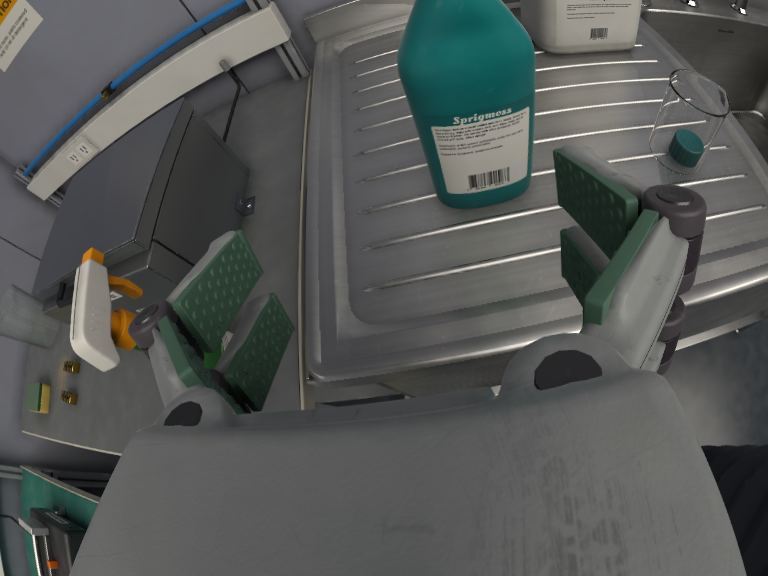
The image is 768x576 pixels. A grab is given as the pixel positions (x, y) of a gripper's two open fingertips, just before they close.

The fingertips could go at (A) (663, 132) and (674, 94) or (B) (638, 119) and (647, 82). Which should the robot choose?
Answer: A

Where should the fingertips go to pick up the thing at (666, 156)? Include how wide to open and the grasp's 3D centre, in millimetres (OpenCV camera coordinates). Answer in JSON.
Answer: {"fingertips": [[647, 101], [719, 150]], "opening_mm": 88, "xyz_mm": [291, -159, 240]}

